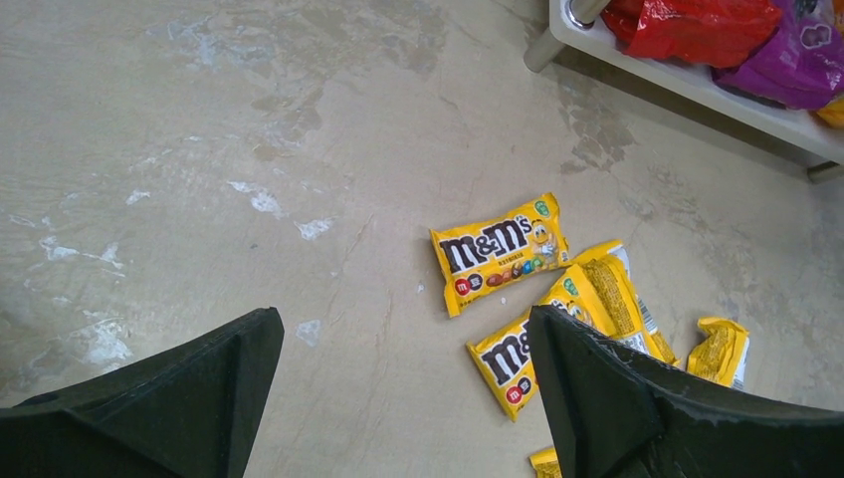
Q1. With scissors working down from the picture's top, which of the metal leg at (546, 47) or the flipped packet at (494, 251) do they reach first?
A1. the metal leg

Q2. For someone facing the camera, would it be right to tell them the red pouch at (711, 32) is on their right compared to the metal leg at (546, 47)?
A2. no

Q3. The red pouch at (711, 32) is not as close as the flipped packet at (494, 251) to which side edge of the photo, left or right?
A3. left

